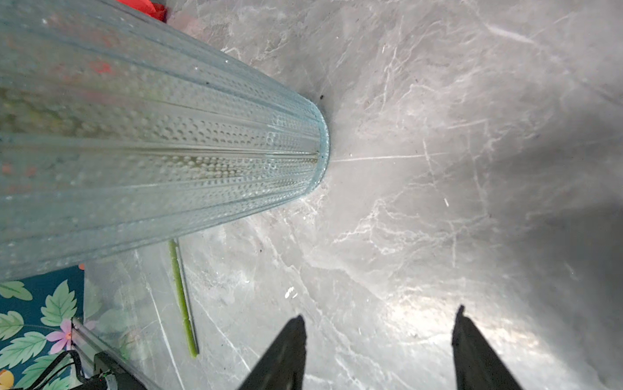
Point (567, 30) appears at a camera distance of 9.3 centimeters.
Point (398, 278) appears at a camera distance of 15.9 centimeters.
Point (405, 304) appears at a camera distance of 15.6 centimeters.
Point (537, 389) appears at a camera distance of 11.1 centimeters.
